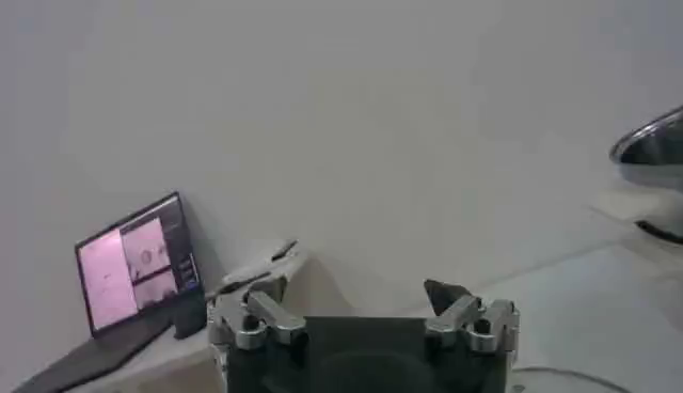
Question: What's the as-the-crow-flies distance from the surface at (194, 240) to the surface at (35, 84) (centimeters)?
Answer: 56.1

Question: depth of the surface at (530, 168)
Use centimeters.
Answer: 63.9

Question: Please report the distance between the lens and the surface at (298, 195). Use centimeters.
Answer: 76.0

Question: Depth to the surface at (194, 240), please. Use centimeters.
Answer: 84.3

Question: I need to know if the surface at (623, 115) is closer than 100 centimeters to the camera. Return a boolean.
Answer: True

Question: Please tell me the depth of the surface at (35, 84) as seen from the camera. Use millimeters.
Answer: 870

